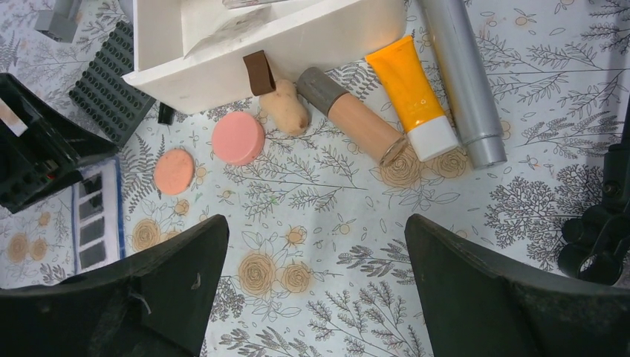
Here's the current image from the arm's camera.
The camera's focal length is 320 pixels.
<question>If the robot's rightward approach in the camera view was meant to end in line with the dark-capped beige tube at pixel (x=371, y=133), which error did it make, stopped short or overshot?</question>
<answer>Stopped short.</answer>
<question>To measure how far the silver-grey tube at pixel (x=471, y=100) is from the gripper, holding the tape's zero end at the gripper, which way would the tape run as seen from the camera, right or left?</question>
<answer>Right.</answer>
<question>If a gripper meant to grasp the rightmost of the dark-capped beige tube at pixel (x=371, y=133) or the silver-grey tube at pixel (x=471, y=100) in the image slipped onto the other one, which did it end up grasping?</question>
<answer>The dark-capped beige tube.</answer>
